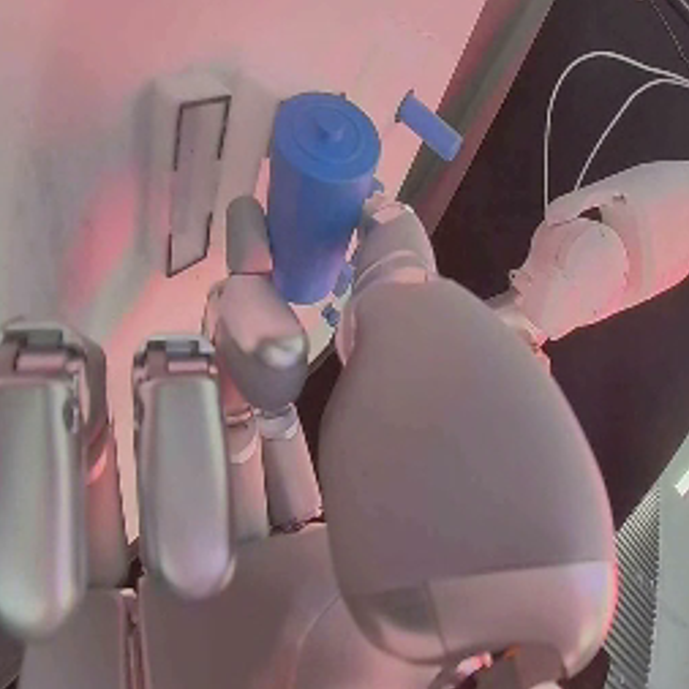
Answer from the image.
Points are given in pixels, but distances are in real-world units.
measured distance pixel (426, 129) to pixel (619, 295) = 26.0 centimetres
measured distance pixel (638, 450) to pixel (167, 249) = 131.1 centimetres
measured distance pixel (77, 156) to pixel (104, 50) = 2.4 centimetres
pixel (619, 295) to pixel (426, 129) depth separation = 10.5 centimetres
viewer distance to pixel (77, 156) = 7.6 centimetres
